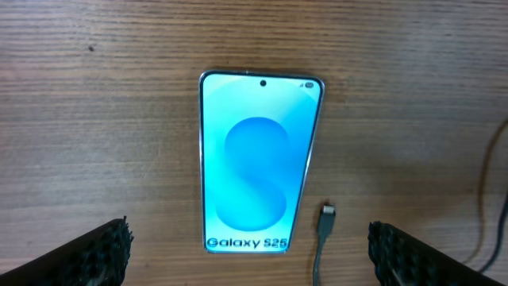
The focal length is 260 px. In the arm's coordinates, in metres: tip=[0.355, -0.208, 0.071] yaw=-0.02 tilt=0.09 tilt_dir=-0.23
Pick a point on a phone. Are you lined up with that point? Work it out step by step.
Phone: pixel (258, 106)
Where the gripper would land: (242, 144)
Offset right in the picture ≈ 0.010 m
Offset up in the picture ≈ 0.024 m
Picture right, in the arm's axes = (cos(yaw), sin(yaw)) = (cos(-0.02), sin(-0.02)) = (1.000, -0.020)
Picture up, in the arm's axes = (-sin(yaw), cos(yaw)) = (0.020, 1.000)
Move = offset right × picture right + offset up × picture up = 0.010 × (1.000, -0.020) + 0.024 × (0.020, 1.000) = (0.010, 0.024) m
New position = tip + move = (0.355, -0.208) + (0.010, 0.024) = (0.365, -0.184) m
Distance to move = √(0.010² + 0.024²) = 0.026 m
Lined up (within 0.02 m)? 0.026 ≥ 0.02, so no
